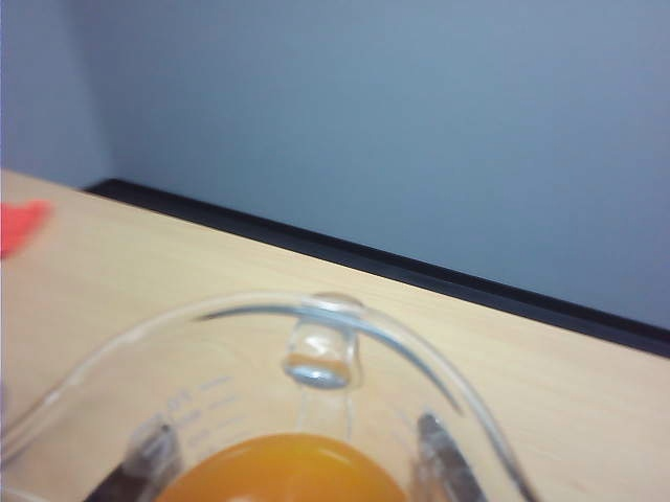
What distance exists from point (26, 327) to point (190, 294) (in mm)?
163

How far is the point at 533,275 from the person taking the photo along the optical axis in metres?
1.641

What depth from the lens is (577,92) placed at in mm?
1297

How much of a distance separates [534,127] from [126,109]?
170.1cm

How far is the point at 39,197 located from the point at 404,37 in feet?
3.499

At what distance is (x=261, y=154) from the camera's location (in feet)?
6.059

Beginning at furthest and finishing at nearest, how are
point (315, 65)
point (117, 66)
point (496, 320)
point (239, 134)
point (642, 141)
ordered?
point (117, 66) > point (239, 134) > point (315, 65) > point (642, 141) > point (496, 320)

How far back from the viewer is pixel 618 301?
1.580 meters

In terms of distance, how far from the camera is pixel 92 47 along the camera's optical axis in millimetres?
2026

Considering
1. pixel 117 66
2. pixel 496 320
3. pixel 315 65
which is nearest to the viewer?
pixel 496 320

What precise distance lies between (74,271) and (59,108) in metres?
1.960

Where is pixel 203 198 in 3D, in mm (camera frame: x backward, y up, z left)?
(-2152, 232, 621)

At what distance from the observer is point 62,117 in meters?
2.188

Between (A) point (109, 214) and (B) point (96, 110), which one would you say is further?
(B) point (96, 110)

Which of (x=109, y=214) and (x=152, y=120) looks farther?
(x=152, y=120)

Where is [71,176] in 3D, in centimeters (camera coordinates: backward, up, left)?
(-229.6, 35.2, 129.2)

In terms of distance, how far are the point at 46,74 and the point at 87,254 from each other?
189.5 centimetres

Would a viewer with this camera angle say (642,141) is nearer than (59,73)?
Yes

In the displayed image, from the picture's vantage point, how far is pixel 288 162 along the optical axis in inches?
71.07

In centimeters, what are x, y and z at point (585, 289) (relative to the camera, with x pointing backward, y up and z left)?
(-159.9, -13.3, -81.7)

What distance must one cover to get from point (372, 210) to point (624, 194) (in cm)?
79.5

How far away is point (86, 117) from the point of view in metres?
2.325

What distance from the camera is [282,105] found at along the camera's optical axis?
1.686 m
